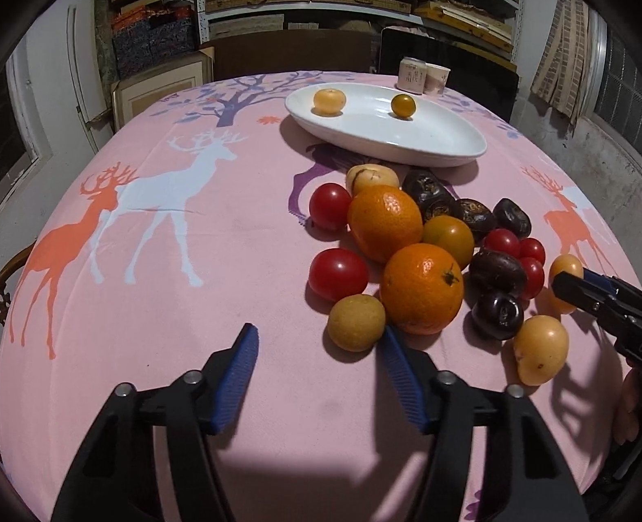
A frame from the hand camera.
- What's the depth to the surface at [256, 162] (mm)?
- 227 millimetres
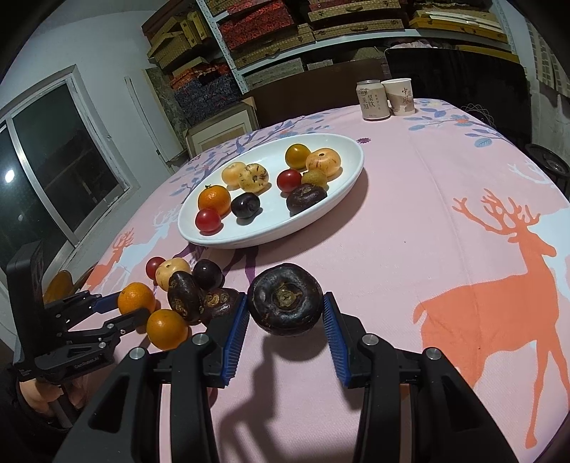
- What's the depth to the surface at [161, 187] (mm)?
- 570 millimetres
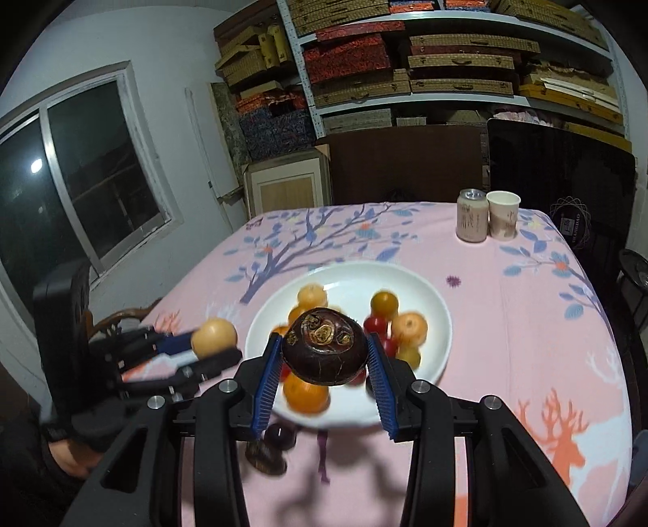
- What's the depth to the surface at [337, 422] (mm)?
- 205 millimetres
